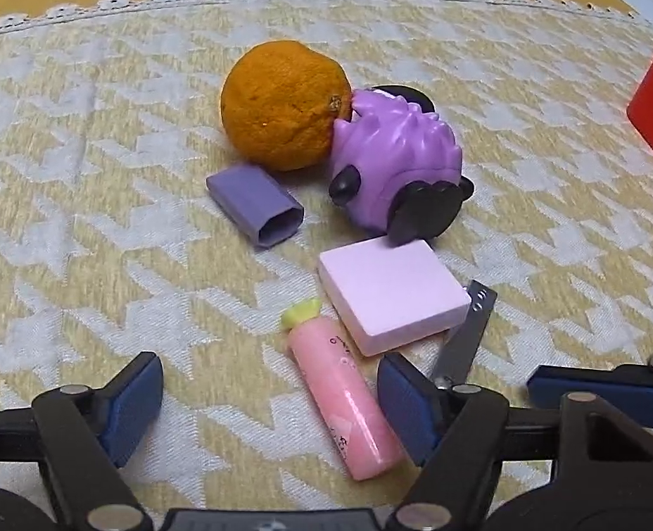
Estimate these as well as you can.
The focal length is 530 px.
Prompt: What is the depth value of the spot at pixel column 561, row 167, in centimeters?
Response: Maybe 25.9 centimeters.

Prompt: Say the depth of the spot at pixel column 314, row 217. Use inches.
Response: About 8.3 inches from the camera.

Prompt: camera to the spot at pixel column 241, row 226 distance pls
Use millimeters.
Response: I'd say 193 millimeters.

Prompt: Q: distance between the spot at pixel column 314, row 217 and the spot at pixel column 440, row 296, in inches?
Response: It's about 2.4 inches.

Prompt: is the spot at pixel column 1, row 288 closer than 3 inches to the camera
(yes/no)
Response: no

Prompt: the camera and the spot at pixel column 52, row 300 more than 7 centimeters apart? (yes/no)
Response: yes

